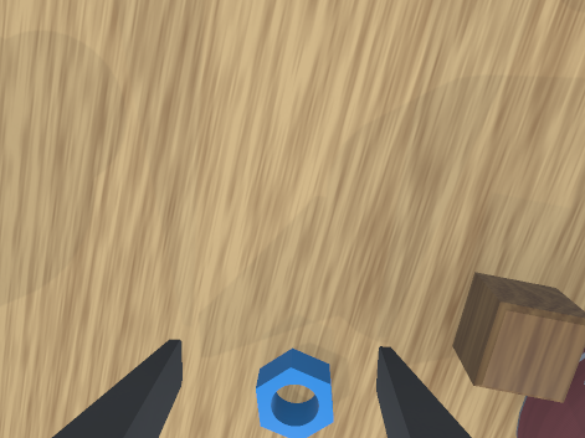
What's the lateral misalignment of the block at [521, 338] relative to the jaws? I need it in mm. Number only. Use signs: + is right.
54
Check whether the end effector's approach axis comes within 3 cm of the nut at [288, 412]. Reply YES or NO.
YES.
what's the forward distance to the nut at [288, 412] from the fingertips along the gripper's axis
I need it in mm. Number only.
5
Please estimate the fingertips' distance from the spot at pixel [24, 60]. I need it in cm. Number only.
9.7
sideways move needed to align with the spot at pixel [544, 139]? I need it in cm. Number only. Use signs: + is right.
6.4
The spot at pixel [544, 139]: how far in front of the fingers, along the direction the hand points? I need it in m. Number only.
0.005
